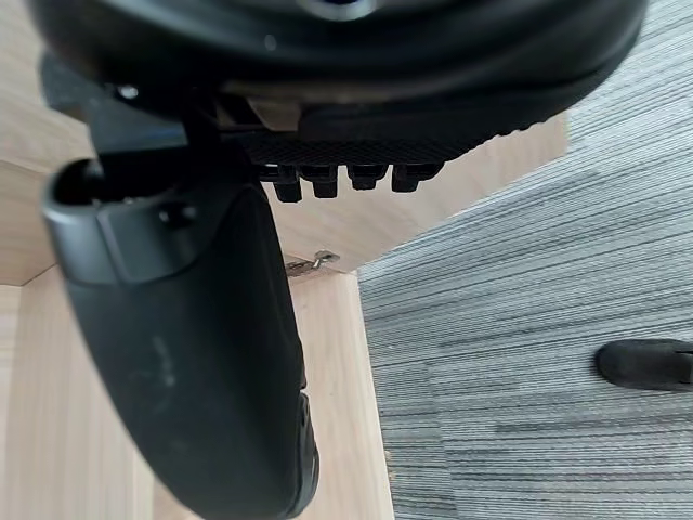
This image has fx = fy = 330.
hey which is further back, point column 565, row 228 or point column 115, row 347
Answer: point column 565, row 228
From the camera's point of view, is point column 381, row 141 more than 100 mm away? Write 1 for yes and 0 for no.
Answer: 0
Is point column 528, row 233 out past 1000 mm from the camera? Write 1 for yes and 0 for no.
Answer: 0
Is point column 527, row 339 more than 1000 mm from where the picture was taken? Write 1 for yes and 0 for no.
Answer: 0
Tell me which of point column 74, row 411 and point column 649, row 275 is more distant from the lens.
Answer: point column 649, row 275
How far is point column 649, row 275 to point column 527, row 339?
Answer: 198 mm
